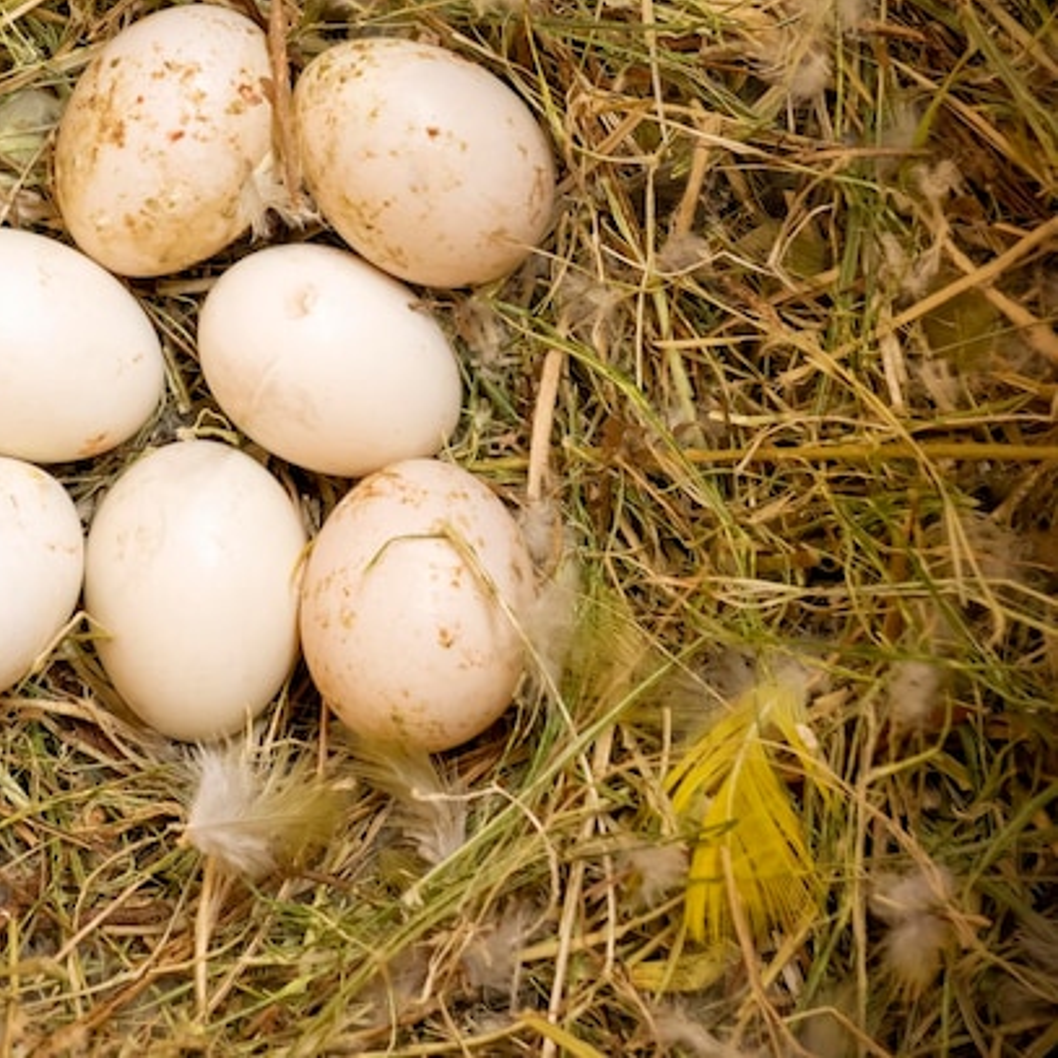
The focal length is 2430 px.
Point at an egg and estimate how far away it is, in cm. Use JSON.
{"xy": [196, 588], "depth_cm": 46.5}
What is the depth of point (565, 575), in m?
0.47
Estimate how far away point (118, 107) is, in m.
0.48
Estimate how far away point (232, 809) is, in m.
0.46
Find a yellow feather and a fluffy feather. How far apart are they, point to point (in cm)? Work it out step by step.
Yellow feather: pixel (747, 817), depth ≈ 43.9 cm
Fluffy feather: pixel (256, 809), depth ≈ 45.9 cm
Gap in the image plane ≈ 8.9 cm
Depth gap = 45.9 − 43.9 = 2.0 cm
Straight-line distance = √(gap in the image plane² + depth gap²) = √(8.9² + 2.0²) = 9.1 cm
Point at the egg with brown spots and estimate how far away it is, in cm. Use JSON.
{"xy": [419, 606], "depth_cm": 45.4}
